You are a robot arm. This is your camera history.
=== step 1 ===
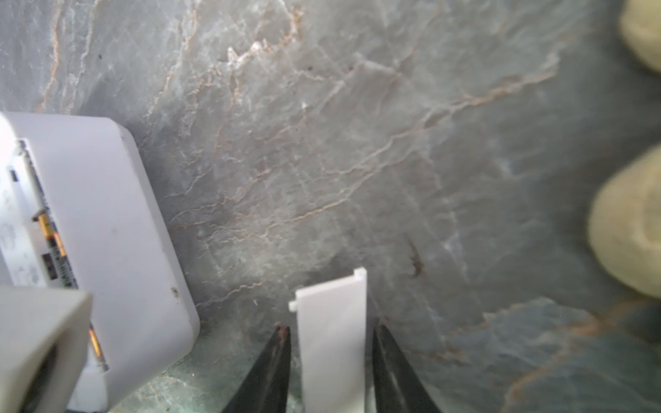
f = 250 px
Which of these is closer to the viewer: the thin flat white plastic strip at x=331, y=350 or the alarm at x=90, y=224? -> The thin flat white plastic strip
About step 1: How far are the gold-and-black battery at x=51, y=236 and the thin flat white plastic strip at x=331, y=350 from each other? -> 0.125 meters
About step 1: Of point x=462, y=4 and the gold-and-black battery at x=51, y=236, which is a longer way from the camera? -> The gold-and-black battery at x=51, y=236
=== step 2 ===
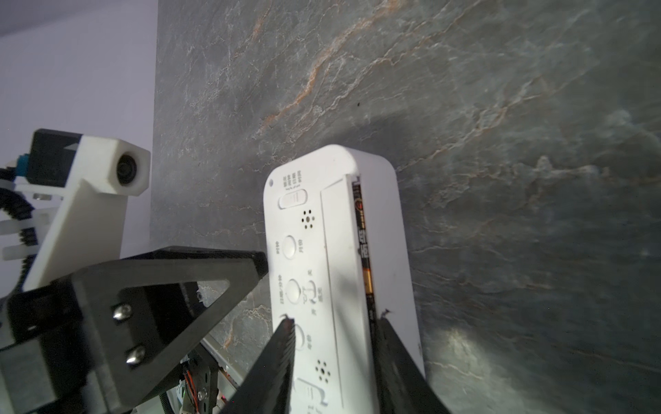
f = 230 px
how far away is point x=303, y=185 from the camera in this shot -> 0.117 meters
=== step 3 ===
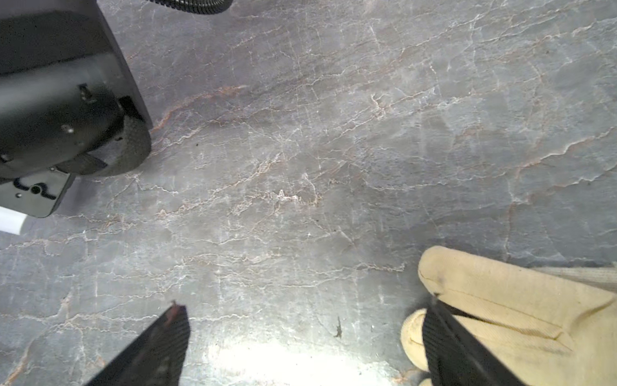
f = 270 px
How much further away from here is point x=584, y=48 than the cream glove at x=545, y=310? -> 0.028 meters
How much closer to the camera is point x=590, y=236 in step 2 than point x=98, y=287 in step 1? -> 0.020 meters
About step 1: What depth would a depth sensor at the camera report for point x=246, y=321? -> 0.130 meters
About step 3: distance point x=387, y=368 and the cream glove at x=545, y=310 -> 0.103 meters
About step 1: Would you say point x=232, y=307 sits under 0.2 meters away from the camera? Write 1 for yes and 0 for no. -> 1
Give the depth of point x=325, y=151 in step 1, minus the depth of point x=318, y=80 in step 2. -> -0.091 meters
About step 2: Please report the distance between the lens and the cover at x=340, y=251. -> 0.098 meters
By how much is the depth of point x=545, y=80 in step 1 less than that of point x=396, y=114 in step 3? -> 0.165 meters
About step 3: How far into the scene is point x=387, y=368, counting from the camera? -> 0.203 meters
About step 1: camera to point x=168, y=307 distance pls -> 0.132 meters
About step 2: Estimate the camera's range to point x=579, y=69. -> 0.093 meters
